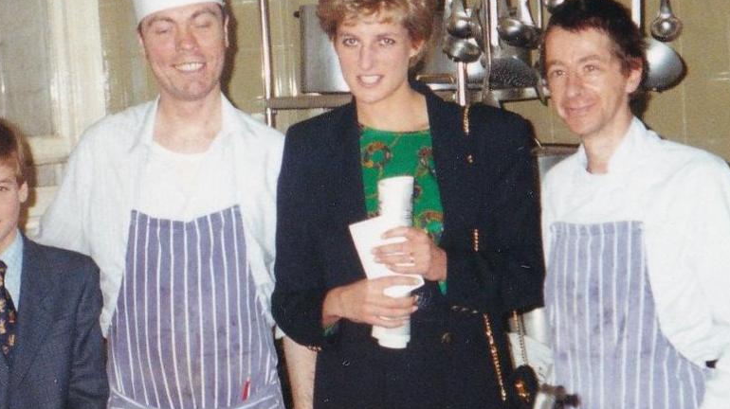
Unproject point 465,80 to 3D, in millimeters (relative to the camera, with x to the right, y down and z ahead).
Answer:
(262, -324, 2989)

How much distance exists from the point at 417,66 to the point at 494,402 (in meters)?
1.37

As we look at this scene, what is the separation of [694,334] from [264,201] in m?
0.86

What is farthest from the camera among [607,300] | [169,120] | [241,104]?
[241,104]

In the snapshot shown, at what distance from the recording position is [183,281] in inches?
86.4

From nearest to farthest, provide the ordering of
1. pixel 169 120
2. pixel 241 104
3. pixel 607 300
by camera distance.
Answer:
pixel 607 300 < pixel 169 120 < pixel 241 104

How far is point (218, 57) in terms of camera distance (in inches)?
89.1

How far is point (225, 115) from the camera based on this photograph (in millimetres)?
2325

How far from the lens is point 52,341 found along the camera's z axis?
87.1 inches

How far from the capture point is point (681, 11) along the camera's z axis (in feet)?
10.5

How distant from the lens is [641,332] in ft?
6.30

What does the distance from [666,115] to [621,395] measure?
1.50m

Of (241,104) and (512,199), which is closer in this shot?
(512,199)

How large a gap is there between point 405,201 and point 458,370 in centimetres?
40

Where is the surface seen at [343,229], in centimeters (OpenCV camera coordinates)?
(-4, 5, 205)

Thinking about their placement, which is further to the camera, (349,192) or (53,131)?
(53,131)

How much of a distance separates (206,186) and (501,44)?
1.14m

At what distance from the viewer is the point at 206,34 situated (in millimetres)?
2264

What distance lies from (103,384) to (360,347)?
557mm

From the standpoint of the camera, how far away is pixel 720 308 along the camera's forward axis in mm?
1848

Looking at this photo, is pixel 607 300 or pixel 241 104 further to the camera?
pixel 241 104

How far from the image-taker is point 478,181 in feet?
6.68

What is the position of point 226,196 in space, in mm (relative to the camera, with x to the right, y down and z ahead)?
(-275, -16, 2254)
